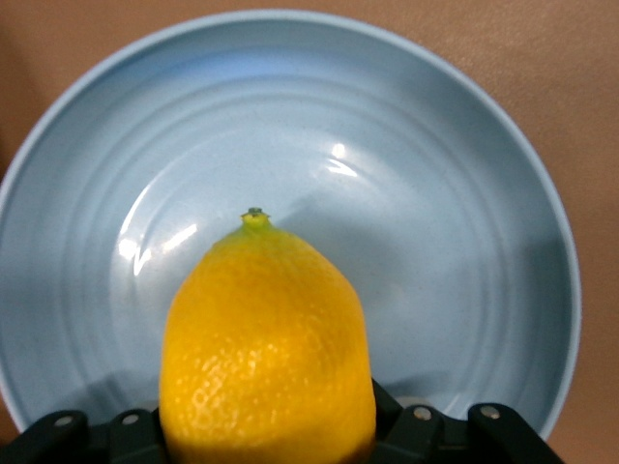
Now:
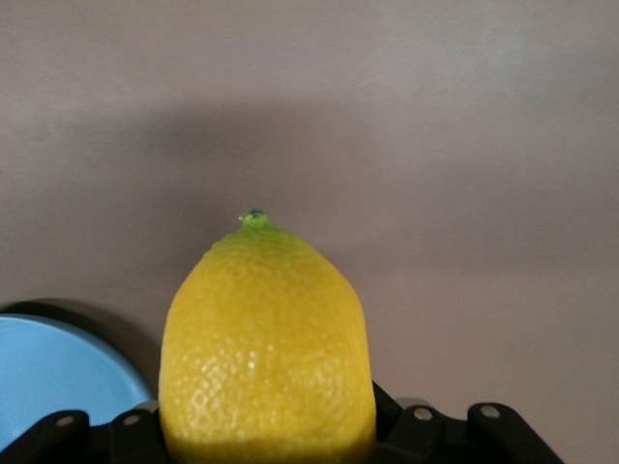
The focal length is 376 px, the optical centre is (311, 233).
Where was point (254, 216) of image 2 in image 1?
moved
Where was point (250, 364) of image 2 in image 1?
moved
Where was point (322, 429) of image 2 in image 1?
moved
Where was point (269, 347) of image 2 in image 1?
moved
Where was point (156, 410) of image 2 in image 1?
on the gripper
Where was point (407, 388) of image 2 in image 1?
out of view
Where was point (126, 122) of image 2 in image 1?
out of view
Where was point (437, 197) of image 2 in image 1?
out of view
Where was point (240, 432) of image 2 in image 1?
moved
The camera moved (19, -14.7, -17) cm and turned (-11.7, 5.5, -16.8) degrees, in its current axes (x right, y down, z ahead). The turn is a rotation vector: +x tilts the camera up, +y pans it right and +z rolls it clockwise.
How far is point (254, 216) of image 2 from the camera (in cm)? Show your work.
In image 1: it moved, so can't triangulate
Depth by eye ≈ 11.1 cm
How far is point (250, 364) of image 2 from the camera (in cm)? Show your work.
In image 1: it moved, so can't triangulate
Depth by eye ≈ 8.1 cm
